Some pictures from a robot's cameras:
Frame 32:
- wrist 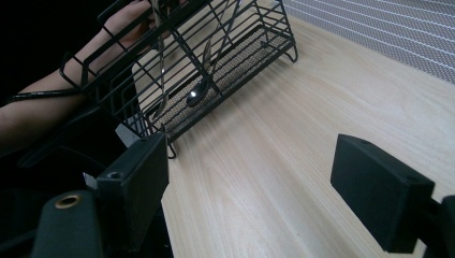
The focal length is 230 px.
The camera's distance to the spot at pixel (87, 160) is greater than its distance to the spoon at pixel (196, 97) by 237 mm.
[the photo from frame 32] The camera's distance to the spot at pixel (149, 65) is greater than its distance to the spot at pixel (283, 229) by 312 mm.
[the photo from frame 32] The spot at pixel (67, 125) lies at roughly 422 mm from the camera.
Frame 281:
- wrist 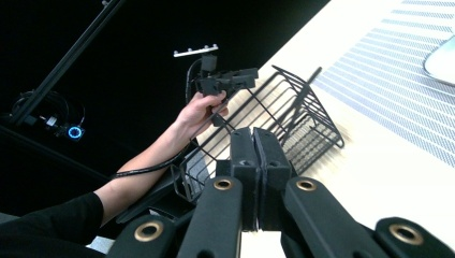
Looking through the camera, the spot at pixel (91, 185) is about 1208 mm away.
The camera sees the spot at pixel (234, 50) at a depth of 1179 mm.
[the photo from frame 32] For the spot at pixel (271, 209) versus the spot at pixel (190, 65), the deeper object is the spot at pixel (190, 65).
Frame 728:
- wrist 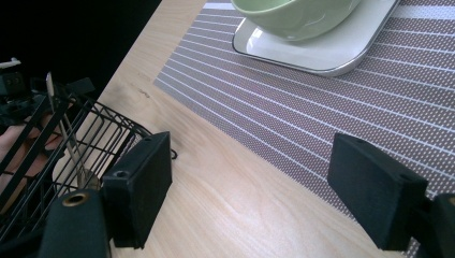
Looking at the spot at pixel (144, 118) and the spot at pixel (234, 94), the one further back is the spot at pixel (144, 118).
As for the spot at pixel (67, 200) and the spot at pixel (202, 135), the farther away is the spot at pixel (202, 135).
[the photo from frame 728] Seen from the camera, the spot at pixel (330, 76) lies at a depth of 193 mm.
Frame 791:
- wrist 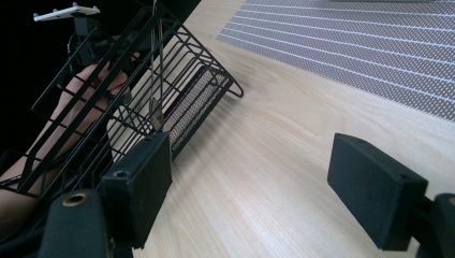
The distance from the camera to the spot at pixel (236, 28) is 366 mm.
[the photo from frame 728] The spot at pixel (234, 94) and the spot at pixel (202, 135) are 58 mm apart.
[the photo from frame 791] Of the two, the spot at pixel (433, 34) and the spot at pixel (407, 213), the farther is the spot at pixel (433, 34).
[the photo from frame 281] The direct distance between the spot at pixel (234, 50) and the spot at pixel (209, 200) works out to 1191 mm.
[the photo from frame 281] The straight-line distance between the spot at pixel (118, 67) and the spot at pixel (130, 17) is 227 mm.
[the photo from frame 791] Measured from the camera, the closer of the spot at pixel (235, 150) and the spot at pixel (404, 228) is the spot at pixel (404, 228).
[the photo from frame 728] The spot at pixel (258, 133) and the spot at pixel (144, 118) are 211 mm apart.
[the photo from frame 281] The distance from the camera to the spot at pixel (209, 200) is 64 mm.
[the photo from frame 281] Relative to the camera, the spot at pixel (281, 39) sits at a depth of 1214 mm.
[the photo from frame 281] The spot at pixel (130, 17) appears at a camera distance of 970 mm.
